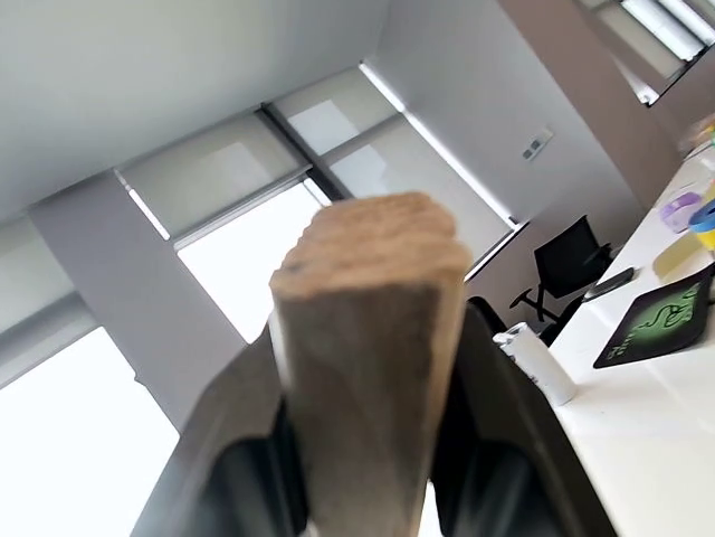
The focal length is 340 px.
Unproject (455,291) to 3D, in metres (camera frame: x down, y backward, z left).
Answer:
(0.001, -0.055, -0.015)

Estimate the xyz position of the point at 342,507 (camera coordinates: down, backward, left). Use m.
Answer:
(0.045, -0.069, 0.004)

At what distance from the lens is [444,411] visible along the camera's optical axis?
0.210 feet

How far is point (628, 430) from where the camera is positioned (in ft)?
1.738

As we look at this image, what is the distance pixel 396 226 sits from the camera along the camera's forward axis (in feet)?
0.221

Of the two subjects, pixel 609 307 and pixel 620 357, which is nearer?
pixel 620 357

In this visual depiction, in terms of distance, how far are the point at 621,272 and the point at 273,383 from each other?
128.9 cm

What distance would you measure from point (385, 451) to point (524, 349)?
760mm

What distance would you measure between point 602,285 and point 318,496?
1.279 metres

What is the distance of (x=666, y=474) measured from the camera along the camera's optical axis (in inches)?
16.36

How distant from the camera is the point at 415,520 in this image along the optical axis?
7.1 cm

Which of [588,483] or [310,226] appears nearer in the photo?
[588,483]

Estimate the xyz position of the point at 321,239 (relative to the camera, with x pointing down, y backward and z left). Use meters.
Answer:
(-0.009, -0.067, 0.008)

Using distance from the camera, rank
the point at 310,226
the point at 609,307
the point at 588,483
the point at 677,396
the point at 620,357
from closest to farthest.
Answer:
1. the point at 588,483
2. the point at 310,226
3. the point at 677,396
4. the point at 620,357
5. the point at 609,307

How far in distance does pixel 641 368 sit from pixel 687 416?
0.182 meters

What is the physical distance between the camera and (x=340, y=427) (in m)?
0.062

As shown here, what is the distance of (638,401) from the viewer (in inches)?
22.26

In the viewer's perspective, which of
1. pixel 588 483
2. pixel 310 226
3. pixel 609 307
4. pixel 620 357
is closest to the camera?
pixel 588 483

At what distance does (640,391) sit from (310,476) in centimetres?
72.3

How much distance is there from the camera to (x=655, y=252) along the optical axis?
101.4 cm

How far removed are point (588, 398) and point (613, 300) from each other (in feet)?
1.431

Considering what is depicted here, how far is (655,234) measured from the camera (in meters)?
1.123
